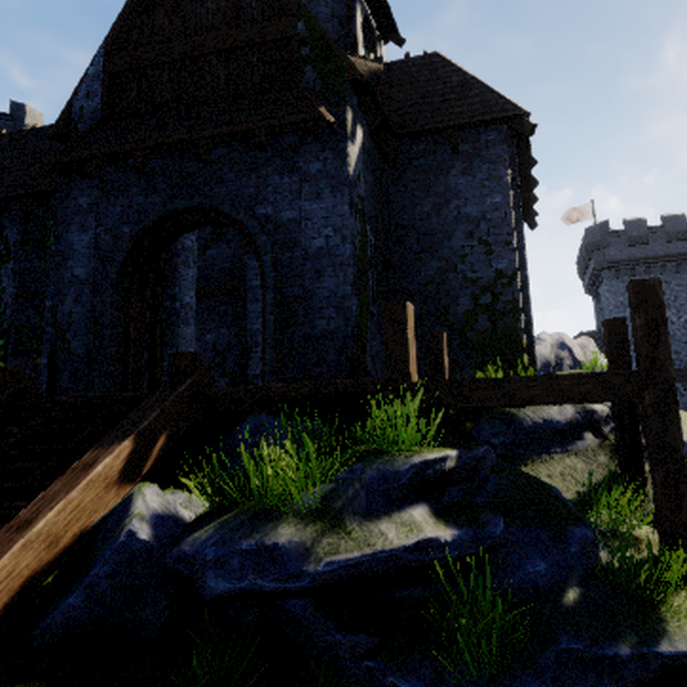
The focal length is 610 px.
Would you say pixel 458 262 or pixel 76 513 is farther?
pixel 458 262

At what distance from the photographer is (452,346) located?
13.1 m

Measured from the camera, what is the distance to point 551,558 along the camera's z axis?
619 cm

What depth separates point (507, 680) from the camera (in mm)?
4985

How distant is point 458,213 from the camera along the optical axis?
13.4 m

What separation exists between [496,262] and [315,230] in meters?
4.31

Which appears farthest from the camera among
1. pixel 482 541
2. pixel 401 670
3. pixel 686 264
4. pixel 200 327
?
pixel 686 264

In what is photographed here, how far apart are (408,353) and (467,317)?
5.83m

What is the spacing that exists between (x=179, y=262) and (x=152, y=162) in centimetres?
349

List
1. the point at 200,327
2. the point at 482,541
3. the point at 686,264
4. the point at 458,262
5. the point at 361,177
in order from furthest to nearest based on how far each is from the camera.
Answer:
the point at 686,264, the point at 200,327, the point at 458,262, the point at 361,177, the point at 482,541

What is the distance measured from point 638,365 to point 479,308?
6.18 metres

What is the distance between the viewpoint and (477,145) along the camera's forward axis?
1337cm

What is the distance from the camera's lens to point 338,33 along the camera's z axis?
628 inches

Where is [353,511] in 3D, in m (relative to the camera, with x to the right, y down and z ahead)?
(0.11, 1.49, 5.63)

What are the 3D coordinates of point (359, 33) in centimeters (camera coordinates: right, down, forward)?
(46, -867, 1626)

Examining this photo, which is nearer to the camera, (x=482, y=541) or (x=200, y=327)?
(x=482, y=541)

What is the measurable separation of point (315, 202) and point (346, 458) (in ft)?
19.9

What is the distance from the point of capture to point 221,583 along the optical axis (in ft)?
17.0

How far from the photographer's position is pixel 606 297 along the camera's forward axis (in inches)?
1677

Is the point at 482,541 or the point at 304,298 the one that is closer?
the point at 482,541

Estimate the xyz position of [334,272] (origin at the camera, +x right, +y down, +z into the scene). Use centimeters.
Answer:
(-13, -132, 1083)

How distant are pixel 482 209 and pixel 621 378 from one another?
7229 mm

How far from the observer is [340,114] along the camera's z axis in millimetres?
11132
